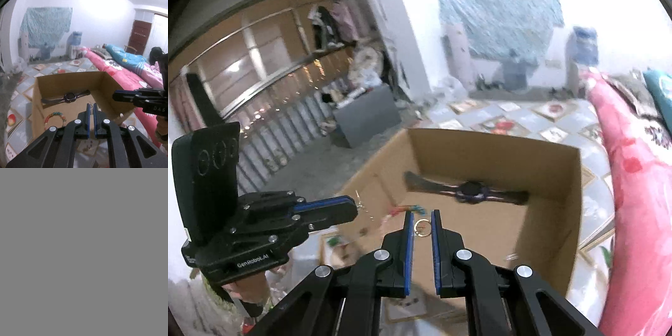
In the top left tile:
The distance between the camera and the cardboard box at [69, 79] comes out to 31 centimetres.
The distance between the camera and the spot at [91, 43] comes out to 206 centimetres.
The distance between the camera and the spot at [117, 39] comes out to 222 centimetres.
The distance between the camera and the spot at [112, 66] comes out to 63 centimetres.
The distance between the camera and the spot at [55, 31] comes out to 158 centimetres.
